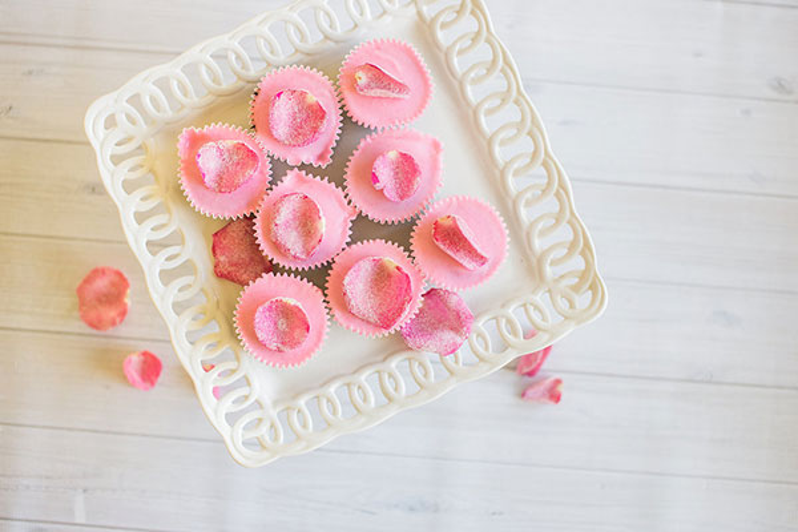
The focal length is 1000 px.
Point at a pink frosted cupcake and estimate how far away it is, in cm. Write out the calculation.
Position in the image: (374, 287)
Endpoints: (330, 306), (418, 270)
Size in pixels = √((418 - 330)² + (306 - 270)²) = 95 px
Physical size ≈ 5.0 cm
Depth = focal length × physical size / size in pixels = 1000 × 5.0 / 95 = 52.6 cm
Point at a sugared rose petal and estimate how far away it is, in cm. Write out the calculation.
Position in the image: (439, 323)
Endpoints: (410, 347), (463, 301)
Size in pixels = √((463 - 410)² + (347 - 301)²) = 70 px
Physical size ≈ 3.8 cm
Depth = focal length × physical size / size in pixels = 1000 × 3.8 / 70 = 54.3 cm
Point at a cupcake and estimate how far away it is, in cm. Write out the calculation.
Position in the image: (297, 116)
Endpoints: (277, 69), (318, 165)
Size in pixels = √((318 - 277)² + (165 - 69)²) = 104 px
Physical size ≈ 5.5 cm
Depth = focal length × physical size / size in pixels = 1000 × 5.5 / 104 = 52.9 cm
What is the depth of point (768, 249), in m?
0.672
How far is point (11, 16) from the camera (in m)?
0.653
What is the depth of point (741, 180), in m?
0.673
